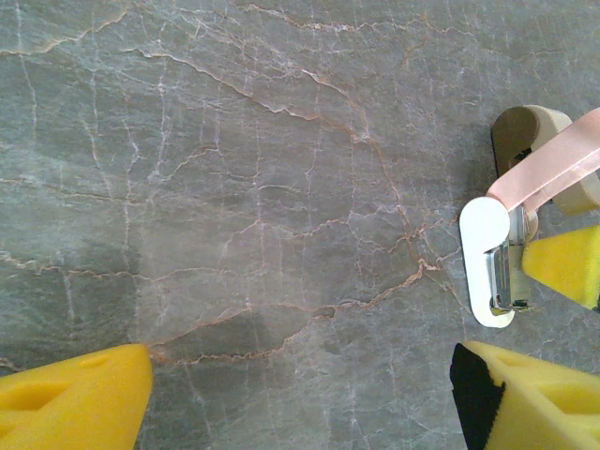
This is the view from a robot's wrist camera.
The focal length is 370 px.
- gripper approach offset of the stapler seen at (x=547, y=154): 3.4 in
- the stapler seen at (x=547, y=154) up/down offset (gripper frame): up 1.2 in
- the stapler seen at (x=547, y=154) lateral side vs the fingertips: right
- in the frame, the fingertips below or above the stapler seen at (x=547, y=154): below
